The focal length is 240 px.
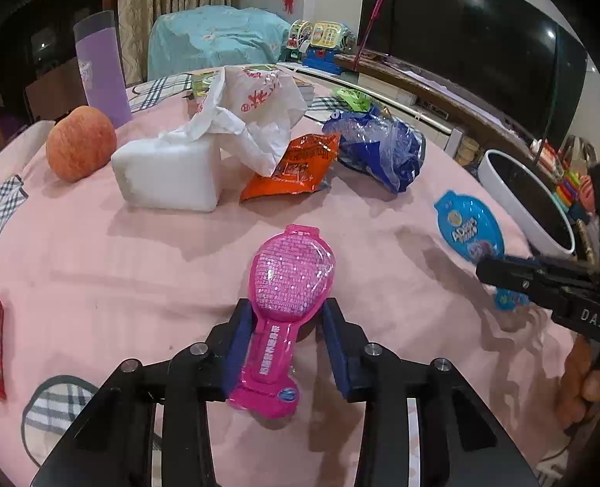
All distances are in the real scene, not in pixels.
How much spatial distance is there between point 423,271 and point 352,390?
109mm

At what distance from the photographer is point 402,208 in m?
0.182

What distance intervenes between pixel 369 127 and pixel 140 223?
0.192 meters

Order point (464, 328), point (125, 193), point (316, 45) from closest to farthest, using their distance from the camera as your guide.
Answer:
point (464, 328), point (125, 193), point (316, 45)

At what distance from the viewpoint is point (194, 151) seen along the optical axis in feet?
0.410

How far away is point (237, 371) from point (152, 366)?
32 mm

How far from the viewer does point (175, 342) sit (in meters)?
0.102

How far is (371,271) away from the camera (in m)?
0.143

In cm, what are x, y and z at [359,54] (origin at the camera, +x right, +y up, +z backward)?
(31.5, 93.6, -88.7)

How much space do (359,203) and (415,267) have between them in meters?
0.065

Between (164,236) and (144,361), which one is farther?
(164,236)

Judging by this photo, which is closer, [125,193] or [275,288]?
[275,288]

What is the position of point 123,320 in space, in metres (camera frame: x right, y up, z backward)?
(-0.099, -0.044, -0.104)

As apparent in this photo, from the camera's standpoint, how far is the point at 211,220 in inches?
6.09

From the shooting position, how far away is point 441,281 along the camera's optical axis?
0.466 ft

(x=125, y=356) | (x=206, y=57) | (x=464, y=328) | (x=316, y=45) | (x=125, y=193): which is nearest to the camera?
(x=125, y=356)

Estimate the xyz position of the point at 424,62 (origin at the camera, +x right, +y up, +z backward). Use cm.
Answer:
(65.0, 91.1, -82.7)

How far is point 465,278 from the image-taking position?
14.6 centimetres

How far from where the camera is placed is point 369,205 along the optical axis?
17.9 centimetres

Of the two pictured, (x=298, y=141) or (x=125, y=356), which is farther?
(x=298, y=141)

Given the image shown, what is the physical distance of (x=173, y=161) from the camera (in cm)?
12.6

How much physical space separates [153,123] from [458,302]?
1.245 feet

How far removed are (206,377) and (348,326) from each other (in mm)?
59
